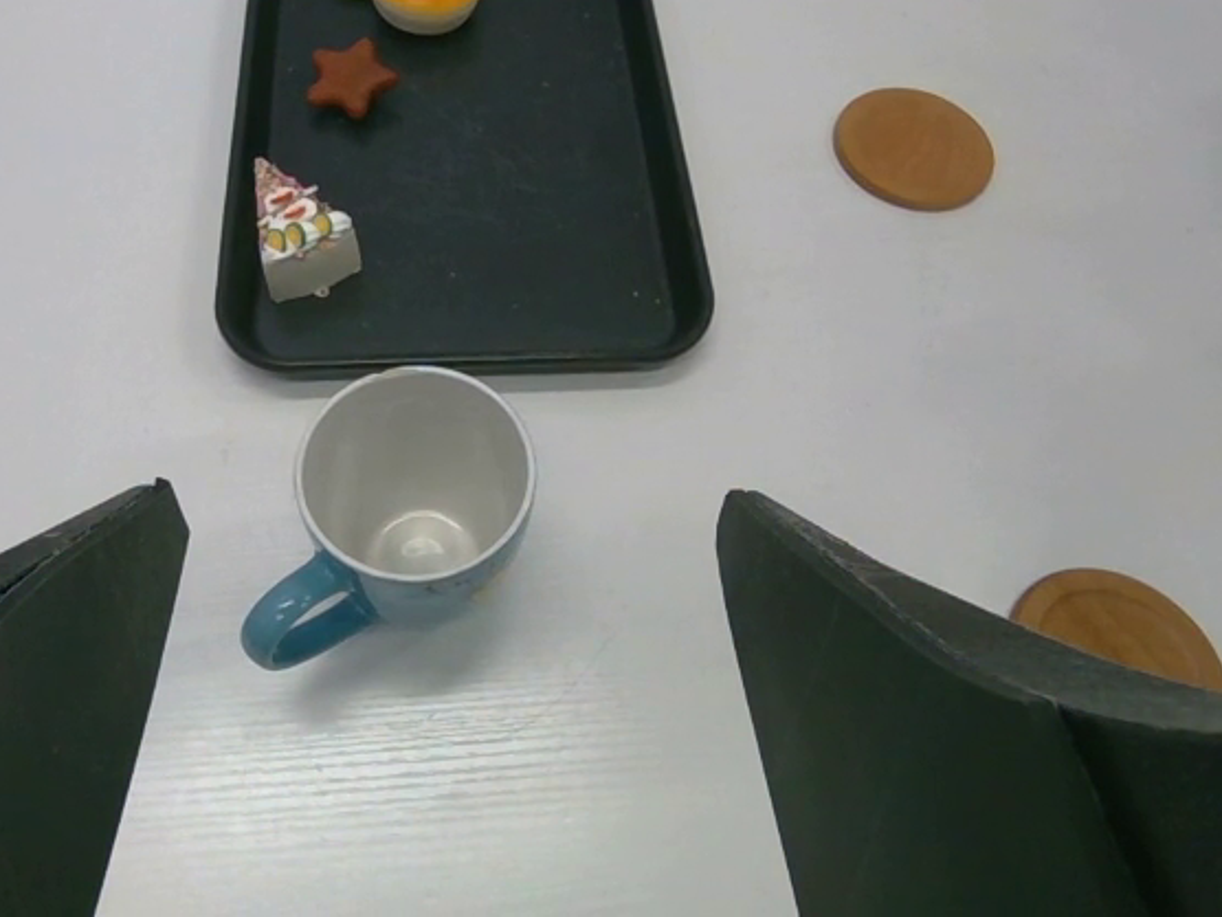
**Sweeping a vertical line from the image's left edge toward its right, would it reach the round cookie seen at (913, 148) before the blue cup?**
No

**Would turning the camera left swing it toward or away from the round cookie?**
Away from

